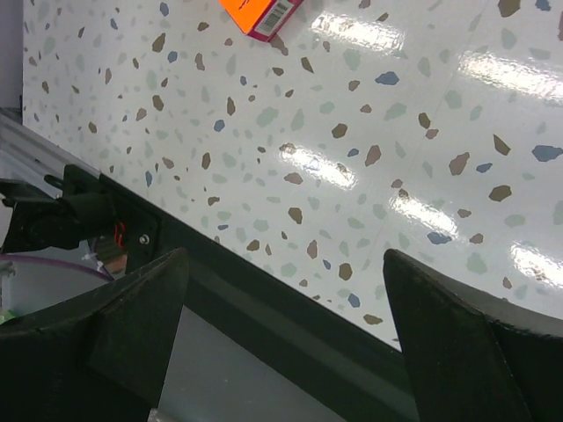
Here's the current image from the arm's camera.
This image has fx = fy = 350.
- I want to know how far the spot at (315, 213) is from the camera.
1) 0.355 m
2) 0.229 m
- 1) 0.355 m
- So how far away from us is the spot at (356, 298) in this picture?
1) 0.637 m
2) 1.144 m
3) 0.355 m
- 3) 0.355 m
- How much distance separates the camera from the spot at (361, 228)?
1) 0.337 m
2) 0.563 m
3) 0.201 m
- 1) 0.337 m
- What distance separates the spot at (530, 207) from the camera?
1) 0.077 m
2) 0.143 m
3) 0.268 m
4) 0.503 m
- 3) 0.268 m
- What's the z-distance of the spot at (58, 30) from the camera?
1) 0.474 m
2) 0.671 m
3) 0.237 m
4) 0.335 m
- 1) 0.474 m
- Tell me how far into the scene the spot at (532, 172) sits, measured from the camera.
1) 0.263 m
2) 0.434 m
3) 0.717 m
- 1) 0.263 m
